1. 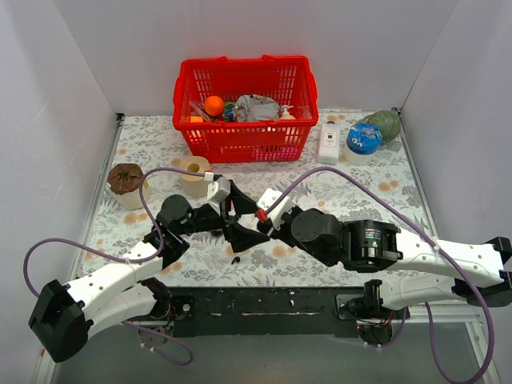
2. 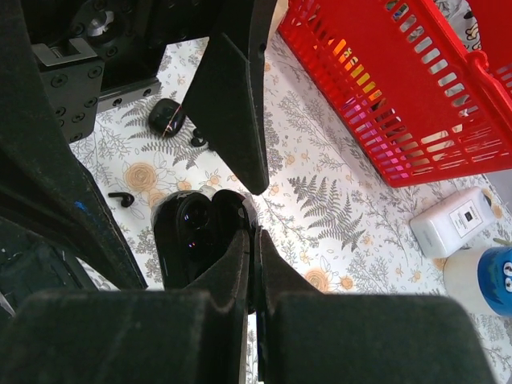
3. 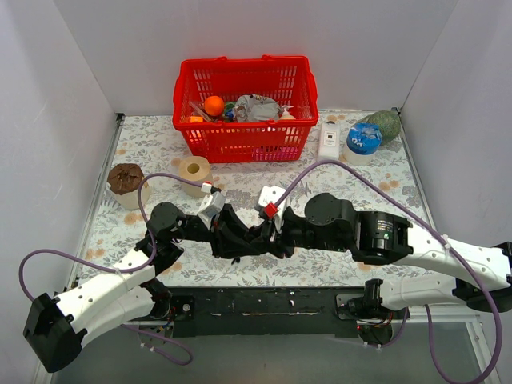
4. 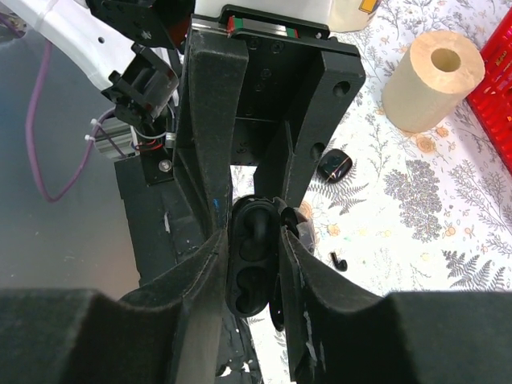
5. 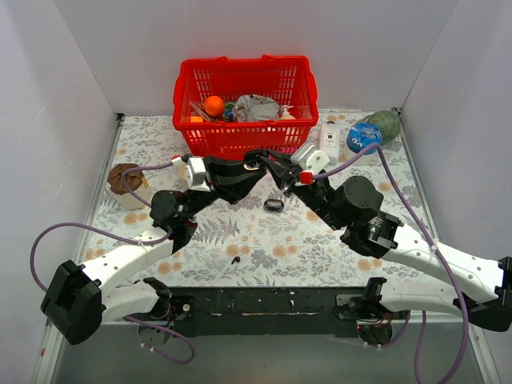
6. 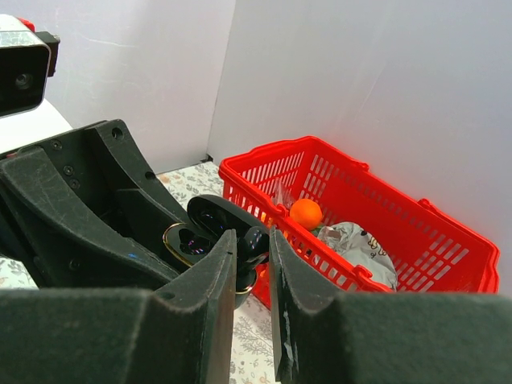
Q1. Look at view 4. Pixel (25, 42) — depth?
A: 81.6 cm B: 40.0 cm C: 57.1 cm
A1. C: 57.1 cm

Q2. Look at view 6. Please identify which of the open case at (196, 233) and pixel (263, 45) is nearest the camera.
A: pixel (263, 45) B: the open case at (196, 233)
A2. B: the open case at (196, 233)

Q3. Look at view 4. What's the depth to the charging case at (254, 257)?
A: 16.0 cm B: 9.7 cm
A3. A: 16.0 cm

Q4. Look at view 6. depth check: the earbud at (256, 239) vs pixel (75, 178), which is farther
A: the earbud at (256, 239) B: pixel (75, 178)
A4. B: pixel (75, 178)

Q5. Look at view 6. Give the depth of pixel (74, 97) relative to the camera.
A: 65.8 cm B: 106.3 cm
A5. A: 65.8 cm

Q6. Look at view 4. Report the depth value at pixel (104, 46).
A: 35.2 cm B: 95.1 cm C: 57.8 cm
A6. A: 35.2 cm

